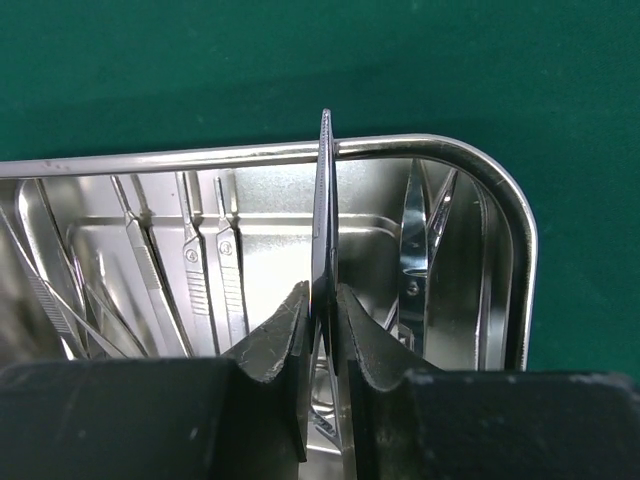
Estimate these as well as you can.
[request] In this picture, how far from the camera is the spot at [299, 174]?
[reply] about 151mm
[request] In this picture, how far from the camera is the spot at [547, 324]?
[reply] about 143mm
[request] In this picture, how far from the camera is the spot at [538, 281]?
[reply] about 139mm
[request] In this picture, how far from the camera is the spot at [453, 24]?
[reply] about 121mm
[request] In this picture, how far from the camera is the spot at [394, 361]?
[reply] about 77mm
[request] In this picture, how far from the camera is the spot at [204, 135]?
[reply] about 158mm
